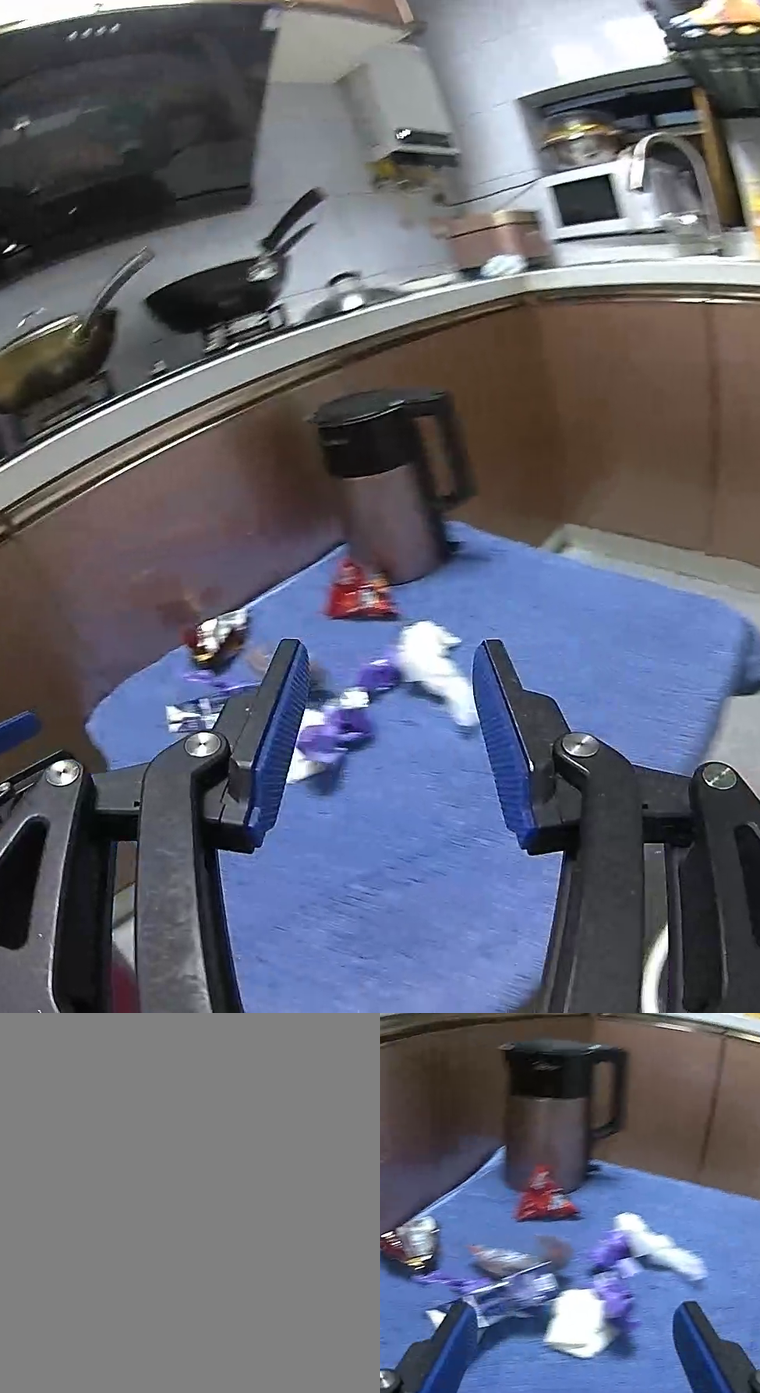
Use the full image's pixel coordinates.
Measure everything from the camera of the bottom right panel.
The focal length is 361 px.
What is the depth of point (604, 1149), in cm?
135.5
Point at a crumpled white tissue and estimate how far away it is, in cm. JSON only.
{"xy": [659, 1248], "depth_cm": 44.0}
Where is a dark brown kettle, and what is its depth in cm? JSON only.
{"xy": [555, 1122], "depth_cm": 53.5}
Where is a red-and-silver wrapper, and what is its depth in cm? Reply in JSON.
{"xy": [411, 1241], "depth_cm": 41.8}
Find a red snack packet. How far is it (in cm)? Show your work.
Location: (543, 1203)
Edges: (544, 1165), (546, 1219)
Size in pixels = sqrt((546 - 544)^2 + (1219 - 1165)^2) = 54 px
True size: about 7.8 cm
Depth = focal length * true size / size in pixels = 361 * 7.8 / 54 = 52.1 cm
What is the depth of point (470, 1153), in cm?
63.6
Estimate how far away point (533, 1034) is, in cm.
74.2
